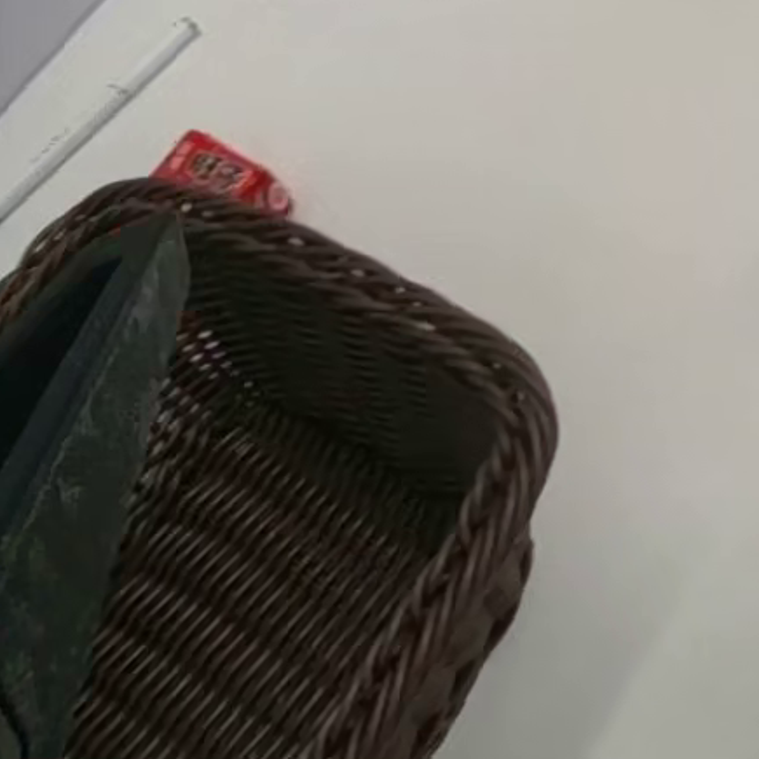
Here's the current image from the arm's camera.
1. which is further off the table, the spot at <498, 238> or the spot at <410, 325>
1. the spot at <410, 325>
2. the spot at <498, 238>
1. the spot at <410, 325>
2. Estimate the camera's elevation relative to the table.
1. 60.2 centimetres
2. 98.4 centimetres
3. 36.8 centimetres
3. 36.8 centimetres
